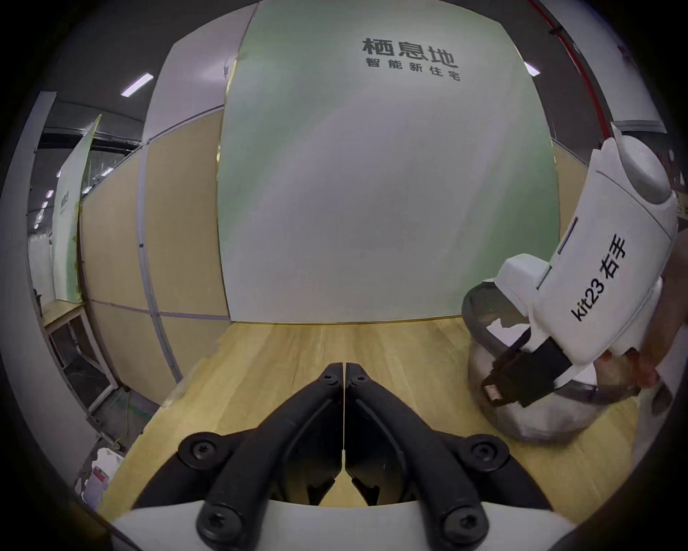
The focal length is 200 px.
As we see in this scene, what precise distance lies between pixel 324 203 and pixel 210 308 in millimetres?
459

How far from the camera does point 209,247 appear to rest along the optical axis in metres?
0.492

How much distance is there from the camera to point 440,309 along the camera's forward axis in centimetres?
52.6

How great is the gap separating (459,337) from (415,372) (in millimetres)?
180

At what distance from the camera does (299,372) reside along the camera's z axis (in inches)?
14.04

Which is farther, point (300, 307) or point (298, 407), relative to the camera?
point (300, 307)

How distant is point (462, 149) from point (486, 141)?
10.1 cm

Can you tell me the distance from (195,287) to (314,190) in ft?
1.515

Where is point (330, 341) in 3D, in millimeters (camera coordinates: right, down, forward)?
(-31, 153, 461)

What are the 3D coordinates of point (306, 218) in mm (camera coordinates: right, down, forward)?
(-90, -140, 473)

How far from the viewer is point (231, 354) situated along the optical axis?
1.295ft

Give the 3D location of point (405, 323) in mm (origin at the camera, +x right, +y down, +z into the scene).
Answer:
(164, 127, 522)

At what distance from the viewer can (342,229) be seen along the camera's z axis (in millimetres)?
480

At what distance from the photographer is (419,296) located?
0.518 meters

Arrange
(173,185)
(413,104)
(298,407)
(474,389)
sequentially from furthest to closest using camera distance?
1. (173,185)
2. (413,104)
3. (474,389)
4. (298,407)

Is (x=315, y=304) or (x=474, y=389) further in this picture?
(x=315, y=304)

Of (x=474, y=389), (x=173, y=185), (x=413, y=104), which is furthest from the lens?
(x=173, y=185)

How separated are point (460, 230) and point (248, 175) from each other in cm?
56.9

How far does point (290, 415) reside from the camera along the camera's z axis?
62 mm

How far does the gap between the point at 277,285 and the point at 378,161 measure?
0.403 m

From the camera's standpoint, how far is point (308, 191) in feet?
1.504

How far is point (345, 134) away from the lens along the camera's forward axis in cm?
42.4

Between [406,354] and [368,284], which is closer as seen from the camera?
[406,354]
